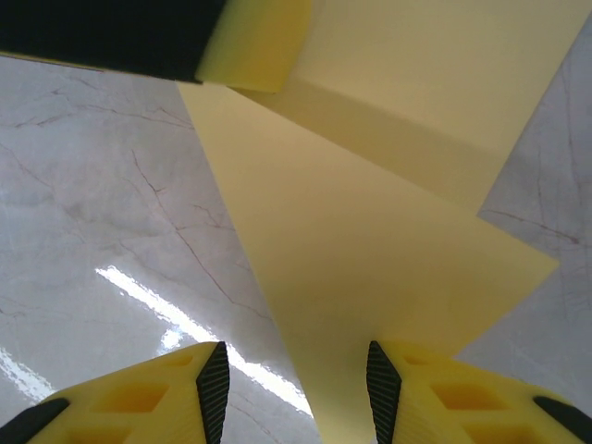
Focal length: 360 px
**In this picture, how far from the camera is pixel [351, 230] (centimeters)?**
approximately 11.1cm

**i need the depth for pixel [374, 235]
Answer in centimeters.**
approximately 11.0cm

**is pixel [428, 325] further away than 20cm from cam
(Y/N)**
N

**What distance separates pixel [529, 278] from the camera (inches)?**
approximately 4.2in

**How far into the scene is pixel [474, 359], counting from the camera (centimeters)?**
approximately 11.1cm

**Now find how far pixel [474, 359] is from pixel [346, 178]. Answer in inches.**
approximately 2.7in

